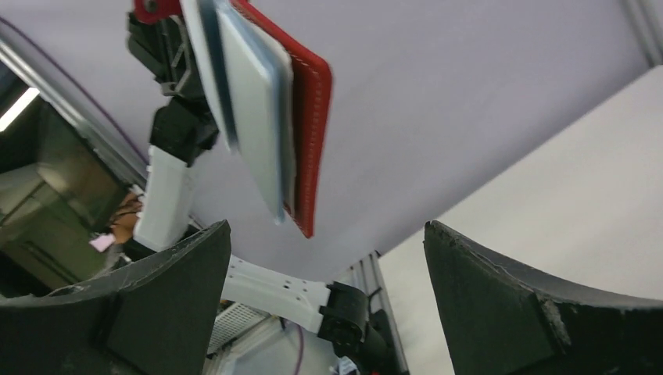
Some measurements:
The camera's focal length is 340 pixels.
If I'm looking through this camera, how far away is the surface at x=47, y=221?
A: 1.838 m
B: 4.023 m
B
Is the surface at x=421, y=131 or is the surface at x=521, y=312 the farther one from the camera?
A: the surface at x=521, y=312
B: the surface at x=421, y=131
B
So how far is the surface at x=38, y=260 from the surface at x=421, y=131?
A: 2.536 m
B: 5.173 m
B
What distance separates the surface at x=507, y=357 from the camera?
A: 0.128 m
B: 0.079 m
B
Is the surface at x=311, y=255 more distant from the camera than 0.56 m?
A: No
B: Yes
B
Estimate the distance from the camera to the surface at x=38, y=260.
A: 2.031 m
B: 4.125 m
B
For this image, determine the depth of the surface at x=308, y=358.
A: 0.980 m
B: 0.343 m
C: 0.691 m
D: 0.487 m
C
